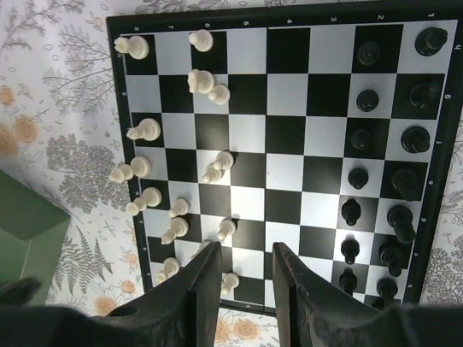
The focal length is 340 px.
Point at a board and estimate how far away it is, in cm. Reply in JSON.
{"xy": [288, 63], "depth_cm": 25.5}
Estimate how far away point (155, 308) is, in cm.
7.7
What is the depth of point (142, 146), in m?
0.316
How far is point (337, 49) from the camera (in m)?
0.243
